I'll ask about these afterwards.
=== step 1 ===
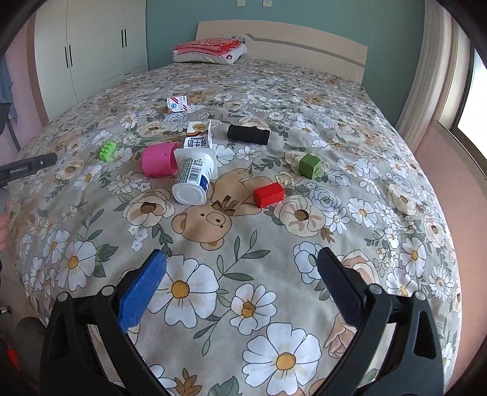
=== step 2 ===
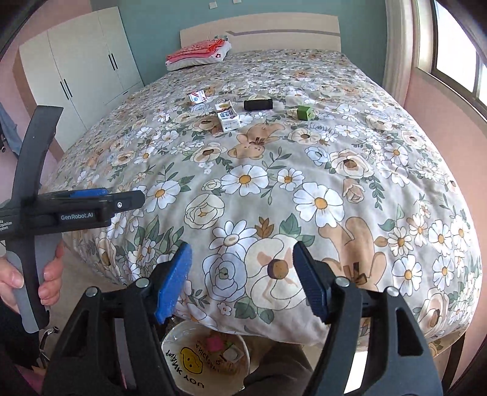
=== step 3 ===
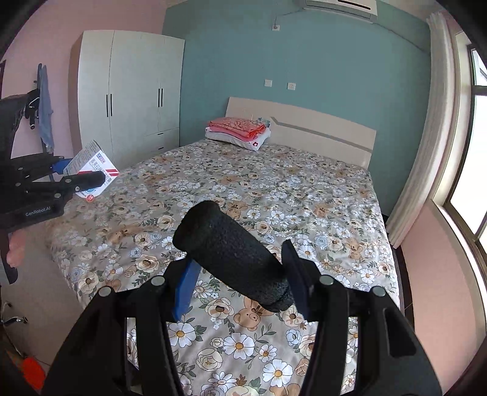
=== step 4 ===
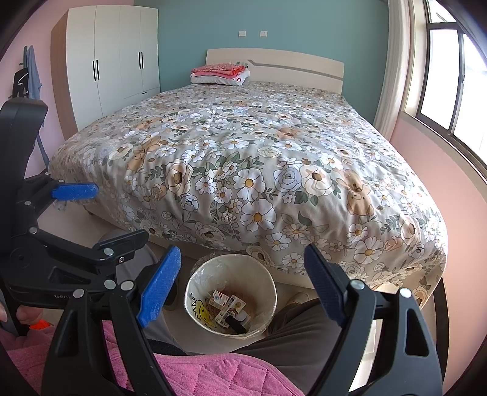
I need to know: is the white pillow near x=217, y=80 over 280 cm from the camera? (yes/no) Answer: No
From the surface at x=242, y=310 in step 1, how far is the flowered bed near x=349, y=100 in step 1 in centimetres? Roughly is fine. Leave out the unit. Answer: 110
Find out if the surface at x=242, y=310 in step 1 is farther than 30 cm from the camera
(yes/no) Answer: No
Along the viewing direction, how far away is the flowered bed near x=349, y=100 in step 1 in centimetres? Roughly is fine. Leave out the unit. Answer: 80
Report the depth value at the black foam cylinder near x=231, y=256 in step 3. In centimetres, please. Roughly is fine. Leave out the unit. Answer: 9
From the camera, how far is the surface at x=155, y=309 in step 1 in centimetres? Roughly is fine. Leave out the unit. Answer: 15
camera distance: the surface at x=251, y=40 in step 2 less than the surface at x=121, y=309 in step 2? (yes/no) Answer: No
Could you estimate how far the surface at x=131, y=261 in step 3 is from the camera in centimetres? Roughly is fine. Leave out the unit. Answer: 56
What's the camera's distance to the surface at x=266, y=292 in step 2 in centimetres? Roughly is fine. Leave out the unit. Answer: 20
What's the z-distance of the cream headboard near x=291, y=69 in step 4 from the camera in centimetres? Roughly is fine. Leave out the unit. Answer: 182
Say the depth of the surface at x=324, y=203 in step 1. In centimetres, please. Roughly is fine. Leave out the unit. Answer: 27
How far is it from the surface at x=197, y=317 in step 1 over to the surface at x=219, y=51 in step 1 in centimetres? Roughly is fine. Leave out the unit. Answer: 174
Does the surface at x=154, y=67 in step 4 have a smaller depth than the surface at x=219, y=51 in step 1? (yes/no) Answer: No
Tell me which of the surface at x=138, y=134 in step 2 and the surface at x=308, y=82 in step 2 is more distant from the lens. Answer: surface at x=308, y=82 in step 2
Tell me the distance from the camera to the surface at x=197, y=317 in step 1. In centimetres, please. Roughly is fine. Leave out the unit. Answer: 15
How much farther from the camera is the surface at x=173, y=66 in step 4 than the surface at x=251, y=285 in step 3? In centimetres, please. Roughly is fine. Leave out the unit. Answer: 210
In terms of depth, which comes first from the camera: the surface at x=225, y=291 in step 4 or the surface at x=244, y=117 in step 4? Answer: surface at x=225, y=291 in step 4
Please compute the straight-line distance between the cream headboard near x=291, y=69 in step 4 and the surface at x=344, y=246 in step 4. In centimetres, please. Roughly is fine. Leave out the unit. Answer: 227
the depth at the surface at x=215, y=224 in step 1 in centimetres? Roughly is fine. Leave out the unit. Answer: 24
